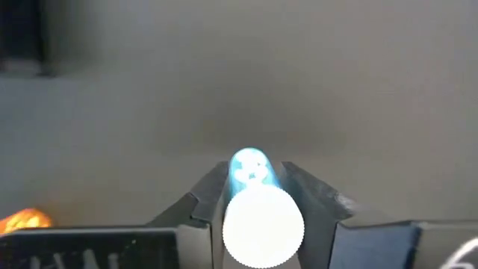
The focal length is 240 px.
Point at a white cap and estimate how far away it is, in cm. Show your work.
Location: (263, 228)
Edges: (223, 226), (303, 226)
Apparent size = 303 − 223 = 80 px
Actual size ≈ 2.5 cm
Distance from the camera = focal length × actual size ÷ apparent size = 240 × 2.5 ÷ 80 = 7.5 cm
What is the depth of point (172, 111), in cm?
17.7
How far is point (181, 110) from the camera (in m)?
0.176
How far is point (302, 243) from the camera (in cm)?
8.2
